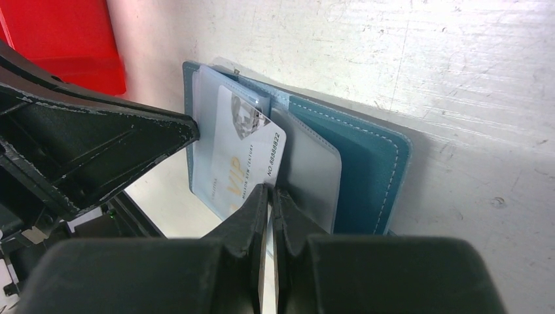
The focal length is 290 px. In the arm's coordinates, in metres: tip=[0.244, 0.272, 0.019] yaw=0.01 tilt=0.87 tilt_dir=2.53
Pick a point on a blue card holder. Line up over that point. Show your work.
Blue card holder: pixel (372, 147)
Going straight down, the gripper lands at: (286, 182)
Offset right in the picture ≈ 0.048 m
Offset up in the picture ≈ 0.036 m
Picture right, in the arm's axes = (cos(yaw), sin(yaw)) = (cos(0.01), sin(0.01)) = (1.000, 0.010)
Picture up, in the arm's axes = (-sin(yaw), cos(yaw)) = (-0.010, 1.000)
Move = offset right × picture right + offset up × picture up = 0.048 × (1.000, 0.010) + 0.036 × (-0.010, 1.000) = (0.048, 0.036) m
Target = tip + move = (0.244, 0.272) + (0.048, 0.036) = (0.292, 0.308) m
Distance to move = √(0.048² + 0.036²) = 0.060 m
Already lined up (within 0.02 m)? 0.060 ≥ 0.02, so no
